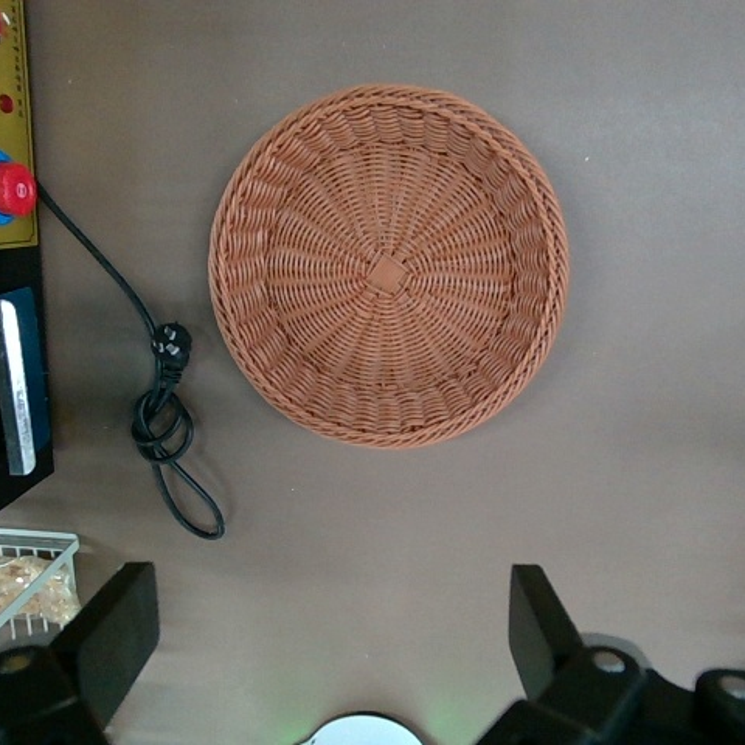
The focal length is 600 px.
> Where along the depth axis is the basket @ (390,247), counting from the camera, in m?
0.522 meters.
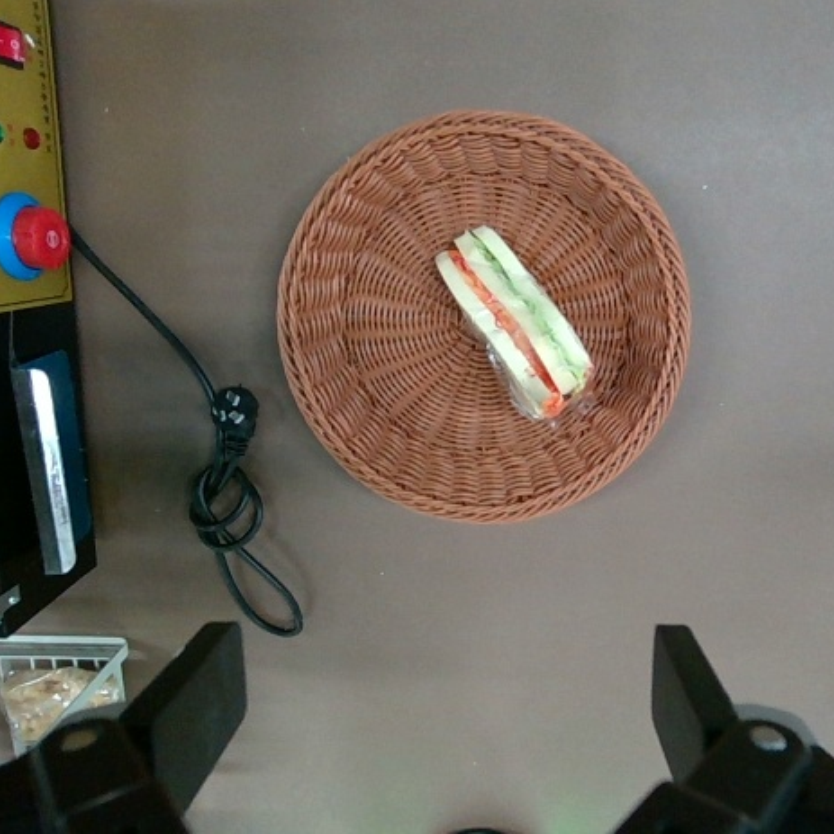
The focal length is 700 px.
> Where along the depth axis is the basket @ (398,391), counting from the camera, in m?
0.551 meters.
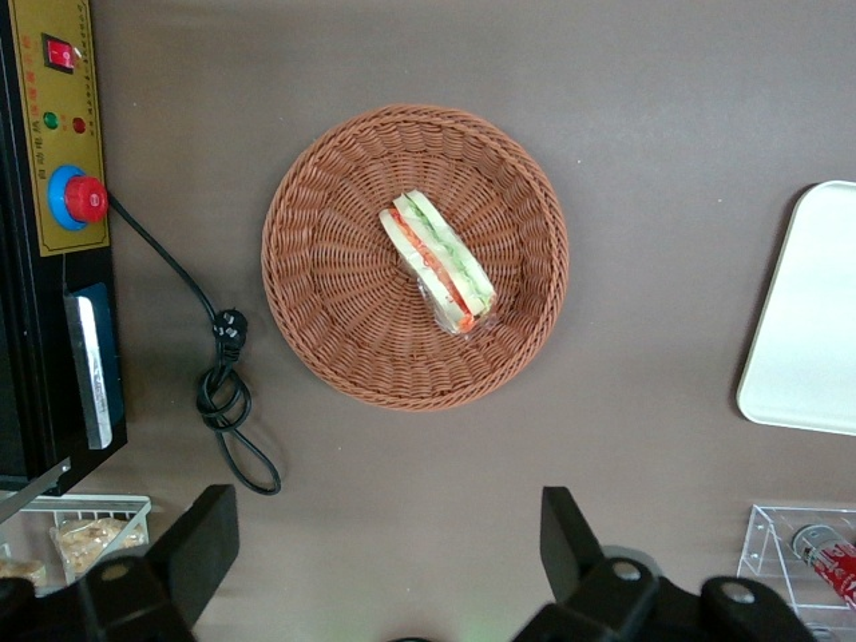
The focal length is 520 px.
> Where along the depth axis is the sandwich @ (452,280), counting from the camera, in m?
0.446 meters.
